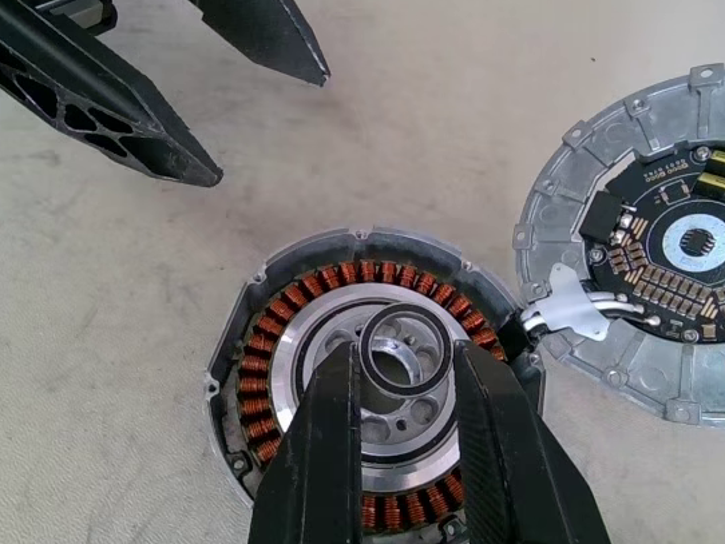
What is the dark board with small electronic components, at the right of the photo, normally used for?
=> Controlling an electrical device
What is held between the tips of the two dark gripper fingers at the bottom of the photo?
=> Ring
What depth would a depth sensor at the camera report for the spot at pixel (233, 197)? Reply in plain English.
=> From where the picture was taken, the spot at pixel (233, 197) is about 19.3 centimeters away.
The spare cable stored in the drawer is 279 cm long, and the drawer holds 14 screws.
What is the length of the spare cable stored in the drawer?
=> The spare cable is 279 cm long.
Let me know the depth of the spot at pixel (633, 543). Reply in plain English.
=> The spot at pixel (633, 543) has a depth from the camera of 14.9 centimeters.
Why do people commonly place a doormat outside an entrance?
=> People place a doormat there so that visitors may wipe dirt from their shoes before entering.
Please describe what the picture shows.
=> Dark gripper fingers hold a ring above an opened motor with copper windings, while a metal cover carrying a circuit board lies to the right and another dark gripper is visible at the upper left.
